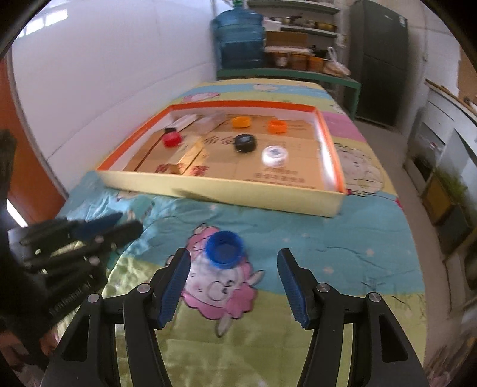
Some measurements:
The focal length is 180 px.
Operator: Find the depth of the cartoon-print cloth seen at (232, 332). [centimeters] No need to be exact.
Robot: Roughly 11 centimeters.
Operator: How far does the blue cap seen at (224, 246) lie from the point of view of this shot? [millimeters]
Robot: Close to 149 millimeters.
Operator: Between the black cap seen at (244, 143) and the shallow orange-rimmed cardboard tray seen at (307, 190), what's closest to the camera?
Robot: The nearer one is the shallow orange-rimmed cardboard tray.
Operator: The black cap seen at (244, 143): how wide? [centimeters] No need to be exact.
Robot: Roughly 3 centimeters.
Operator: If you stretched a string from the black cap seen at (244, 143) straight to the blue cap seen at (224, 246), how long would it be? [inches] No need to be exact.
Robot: 6 inches
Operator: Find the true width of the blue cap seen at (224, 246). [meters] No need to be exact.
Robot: I'd estimate 0.03 meters.
